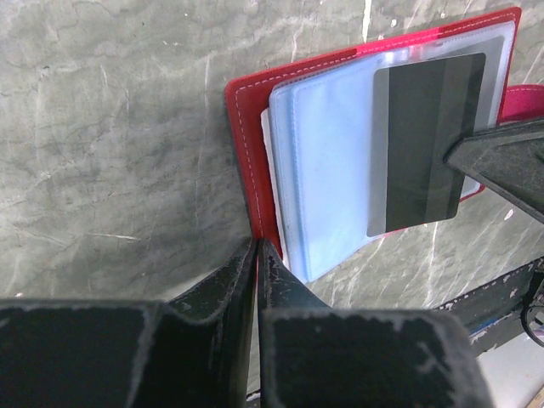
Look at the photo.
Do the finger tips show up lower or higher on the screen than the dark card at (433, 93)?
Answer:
Lower
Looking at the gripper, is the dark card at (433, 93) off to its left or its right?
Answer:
Right
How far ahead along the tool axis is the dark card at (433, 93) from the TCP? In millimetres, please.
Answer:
Approx. 51 millimeters
